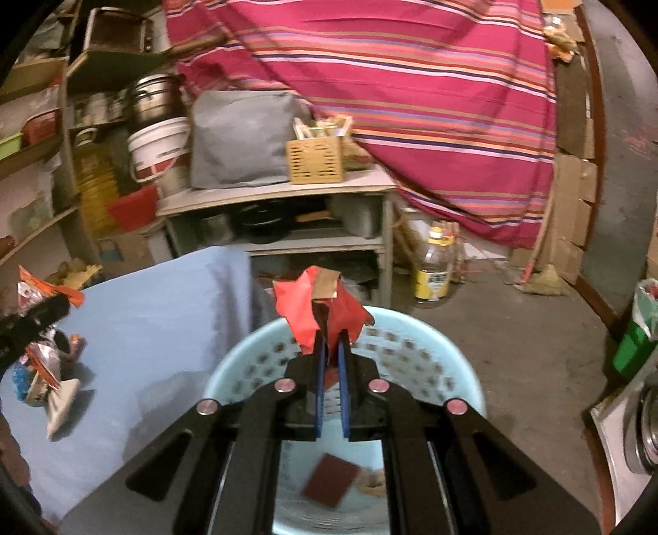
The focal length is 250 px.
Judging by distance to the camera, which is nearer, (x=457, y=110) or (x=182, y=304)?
(x=182, y=304)

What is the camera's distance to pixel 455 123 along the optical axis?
2.704 feet

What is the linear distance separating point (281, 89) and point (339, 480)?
119.4 cm

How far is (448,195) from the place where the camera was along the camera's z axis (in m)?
0.998

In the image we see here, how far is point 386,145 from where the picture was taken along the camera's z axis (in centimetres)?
90.4

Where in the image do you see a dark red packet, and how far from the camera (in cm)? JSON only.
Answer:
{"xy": [329, 479], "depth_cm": 29.0}

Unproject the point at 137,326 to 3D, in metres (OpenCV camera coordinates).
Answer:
(-0.311, 0.091, 0.314)

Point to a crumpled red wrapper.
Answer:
(304,312)

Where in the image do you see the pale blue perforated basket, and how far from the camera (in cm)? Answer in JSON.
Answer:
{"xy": [452, 361], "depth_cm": 22.1}

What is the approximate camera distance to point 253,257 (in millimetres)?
1011

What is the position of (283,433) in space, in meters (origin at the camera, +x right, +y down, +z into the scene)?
(-0.013, 0.047, 0.061)

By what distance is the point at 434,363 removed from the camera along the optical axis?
247 mm

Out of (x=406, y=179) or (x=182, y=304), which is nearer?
(x=182, y=304)

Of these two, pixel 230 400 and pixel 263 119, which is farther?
pixel 263 119

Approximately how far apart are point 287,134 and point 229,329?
607 millimetres

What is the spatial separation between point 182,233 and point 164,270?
43.0 centimetres

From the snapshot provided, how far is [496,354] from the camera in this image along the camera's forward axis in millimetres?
757

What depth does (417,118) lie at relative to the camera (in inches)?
32.79

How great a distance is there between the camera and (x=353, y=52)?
72.0 cm

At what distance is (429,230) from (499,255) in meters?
0.539
